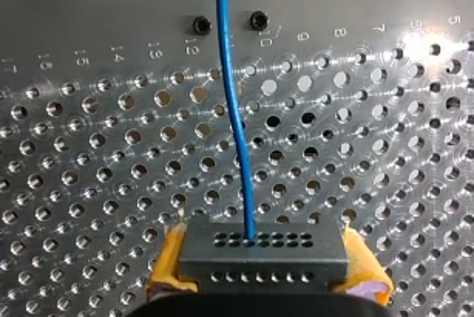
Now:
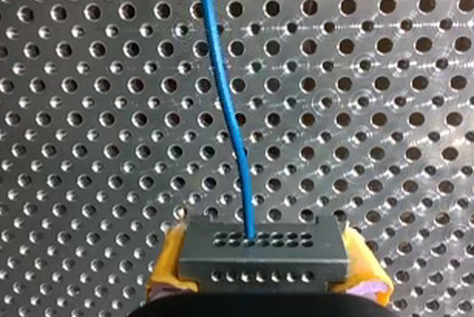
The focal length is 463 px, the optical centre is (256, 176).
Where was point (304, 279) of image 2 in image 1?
moved
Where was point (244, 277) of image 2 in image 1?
moved
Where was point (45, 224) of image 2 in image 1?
out of view
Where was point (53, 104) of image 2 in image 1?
out of view
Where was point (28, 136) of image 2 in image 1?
out of view
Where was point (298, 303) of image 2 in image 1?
on the gripper
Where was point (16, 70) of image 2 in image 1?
out of view
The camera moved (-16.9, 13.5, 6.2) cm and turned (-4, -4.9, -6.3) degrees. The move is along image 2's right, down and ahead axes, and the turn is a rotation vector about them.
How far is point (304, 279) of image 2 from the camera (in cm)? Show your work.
Match in image 1: it moved, so can't triangulate
Depth ≈ 11.3 cm
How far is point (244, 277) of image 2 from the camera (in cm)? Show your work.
Match in image 1: it moved, so can't triangulate
Depth ≈ 11.3 cm
